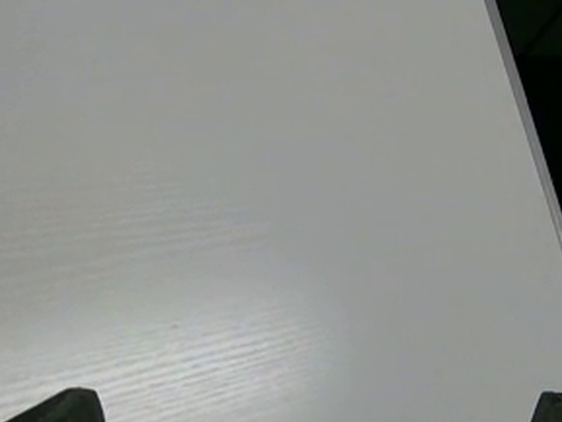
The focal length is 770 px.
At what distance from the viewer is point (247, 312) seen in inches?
17.42

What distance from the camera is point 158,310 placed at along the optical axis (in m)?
0.42

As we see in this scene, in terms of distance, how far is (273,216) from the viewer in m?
0.47

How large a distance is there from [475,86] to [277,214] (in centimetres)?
19.5

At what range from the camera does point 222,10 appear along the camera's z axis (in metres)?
0.50

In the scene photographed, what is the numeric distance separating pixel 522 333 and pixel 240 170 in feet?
0.72

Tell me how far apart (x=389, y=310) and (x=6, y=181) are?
0.23m

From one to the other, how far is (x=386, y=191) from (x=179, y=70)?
0.15 metres

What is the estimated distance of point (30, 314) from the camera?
0.40m

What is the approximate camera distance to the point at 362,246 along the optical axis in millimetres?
485

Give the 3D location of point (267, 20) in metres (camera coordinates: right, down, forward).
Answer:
(-0.008, -0.122, 0.513)

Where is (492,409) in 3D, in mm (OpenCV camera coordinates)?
(137, 128, 479)

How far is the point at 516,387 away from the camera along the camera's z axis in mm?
492

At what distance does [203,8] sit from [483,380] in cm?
29.6

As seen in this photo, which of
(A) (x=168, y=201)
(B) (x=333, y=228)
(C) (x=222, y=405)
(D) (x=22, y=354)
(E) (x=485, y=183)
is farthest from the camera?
(E) (x=485, y=183)

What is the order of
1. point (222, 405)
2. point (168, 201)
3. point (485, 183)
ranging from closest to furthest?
point (222, 405), point (168, 201), point (485, 183)

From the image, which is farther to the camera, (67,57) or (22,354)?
(67,57)

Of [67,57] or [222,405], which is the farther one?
[67,57]

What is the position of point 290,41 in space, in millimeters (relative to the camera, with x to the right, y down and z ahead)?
(7, -109, 515)

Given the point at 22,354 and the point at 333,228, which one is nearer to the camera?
the point at 22,354

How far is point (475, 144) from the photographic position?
546 mm

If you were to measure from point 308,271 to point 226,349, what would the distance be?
0.07 m

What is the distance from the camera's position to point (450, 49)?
0.56m
